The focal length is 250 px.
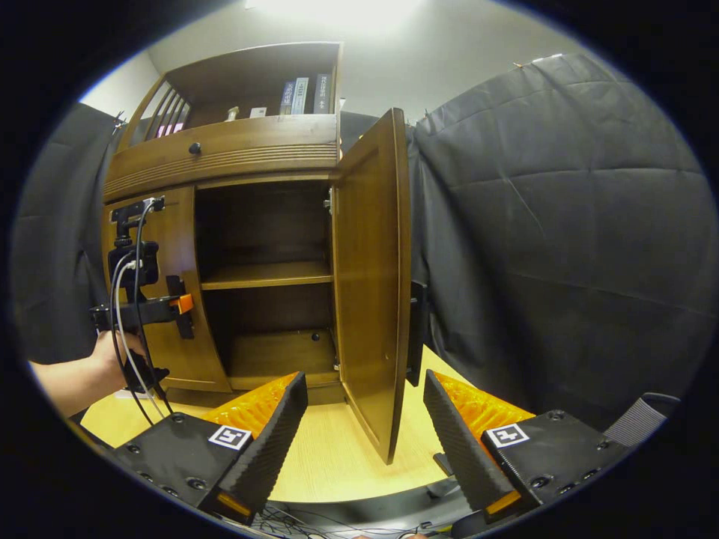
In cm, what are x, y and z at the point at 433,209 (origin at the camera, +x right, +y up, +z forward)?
(37.2, 34.9, 114.5)

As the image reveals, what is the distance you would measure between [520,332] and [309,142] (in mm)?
911

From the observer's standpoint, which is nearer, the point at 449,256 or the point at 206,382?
the point at 206,382

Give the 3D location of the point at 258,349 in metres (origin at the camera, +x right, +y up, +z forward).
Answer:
(-0.305, -0.270, 0.636)

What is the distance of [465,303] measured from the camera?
3.295ft

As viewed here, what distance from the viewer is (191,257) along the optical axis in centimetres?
36.8

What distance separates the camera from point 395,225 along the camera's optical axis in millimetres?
184

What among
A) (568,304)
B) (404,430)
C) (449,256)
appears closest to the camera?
(404,430)

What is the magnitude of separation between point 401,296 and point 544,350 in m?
0.77

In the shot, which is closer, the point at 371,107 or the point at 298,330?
the point at 298,330

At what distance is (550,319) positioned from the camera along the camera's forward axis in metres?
0.58

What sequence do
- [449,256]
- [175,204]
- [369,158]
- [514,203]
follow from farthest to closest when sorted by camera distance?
1. [449,256]
2. [514,203]
3. [175,204]
4. [369,158]

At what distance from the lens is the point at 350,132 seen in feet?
3.89

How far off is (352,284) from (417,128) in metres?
1.37

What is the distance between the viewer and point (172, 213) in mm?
346

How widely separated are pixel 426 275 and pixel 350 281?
3.002ft

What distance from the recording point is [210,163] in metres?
0.34

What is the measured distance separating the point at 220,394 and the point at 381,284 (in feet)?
1.89

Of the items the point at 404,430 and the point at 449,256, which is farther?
the point at 449,256

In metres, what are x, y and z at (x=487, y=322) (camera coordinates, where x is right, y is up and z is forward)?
(0.530, -0.247, 0.877)

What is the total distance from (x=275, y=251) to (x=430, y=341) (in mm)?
900

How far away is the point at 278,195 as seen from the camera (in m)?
0.67

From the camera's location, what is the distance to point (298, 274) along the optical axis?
0.47m
